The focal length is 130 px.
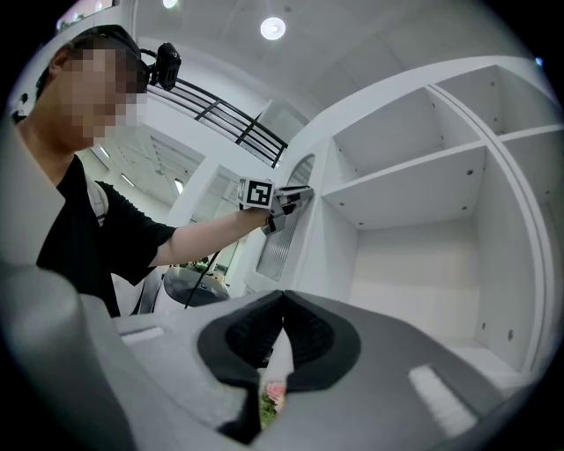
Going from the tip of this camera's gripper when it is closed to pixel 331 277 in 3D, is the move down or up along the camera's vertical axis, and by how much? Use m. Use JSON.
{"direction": "down", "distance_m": 0.101}

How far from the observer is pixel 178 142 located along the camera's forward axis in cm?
136.4

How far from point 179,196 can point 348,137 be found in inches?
67.90

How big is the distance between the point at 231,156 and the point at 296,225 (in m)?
1.806

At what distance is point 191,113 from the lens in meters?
1.586

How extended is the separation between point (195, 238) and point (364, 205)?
0.460 metres

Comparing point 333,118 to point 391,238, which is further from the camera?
point 333,118

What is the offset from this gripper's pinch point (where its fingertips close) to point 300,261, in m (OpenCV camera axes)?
(0.047, 0.035, 0.203)

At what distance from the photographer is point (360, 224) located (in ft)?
1.412

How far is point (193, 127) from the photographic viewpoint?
142.4 centimetres

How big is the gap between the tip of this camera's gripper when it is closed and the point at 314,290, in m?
0.250

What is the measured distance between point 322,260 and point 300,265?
76 mm

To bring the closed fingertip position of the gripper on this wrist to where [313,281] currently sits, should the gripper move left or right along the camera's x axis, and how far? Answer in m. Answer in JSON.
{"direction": "right", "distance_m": 0.082}

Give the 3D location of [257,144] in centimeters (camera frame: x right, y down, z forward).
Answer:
(-48.8, -154.3, 229.8)

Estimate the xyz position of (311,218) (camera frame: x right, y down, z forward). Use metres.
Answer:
(0.075, -0.015, 0.347)

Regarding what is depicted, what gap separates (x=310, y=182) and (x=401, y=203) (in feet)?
0.896

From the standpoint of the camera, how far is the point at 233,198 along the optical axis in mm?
2805

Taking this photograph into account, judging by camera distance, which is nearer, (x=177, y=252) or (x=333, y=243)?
(x=177, y=252)

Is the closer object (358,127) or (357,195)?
(357,195)

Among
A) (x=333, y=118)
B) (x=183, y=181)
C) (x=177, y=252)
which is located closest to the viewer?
(x=177, y=252)

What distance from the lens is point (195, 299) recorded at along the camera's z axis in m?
0.686

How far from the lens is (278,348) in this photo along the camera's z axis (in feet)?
0.803

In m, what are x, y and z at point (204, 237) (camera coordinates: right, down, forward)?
(-0.196, 0.032, 0.304)

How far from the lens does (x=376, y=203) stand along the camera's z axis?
310 millimetres

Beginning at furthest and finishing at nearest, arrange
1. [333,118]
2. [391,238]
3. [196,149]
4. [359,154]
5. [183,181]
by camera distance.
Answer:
[183,181], [196,149], [333,118], [359,154], [391,238]

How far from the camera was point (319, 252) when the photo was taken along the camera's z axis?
0.338 metres

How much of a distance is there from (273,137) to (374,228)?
2714 mm
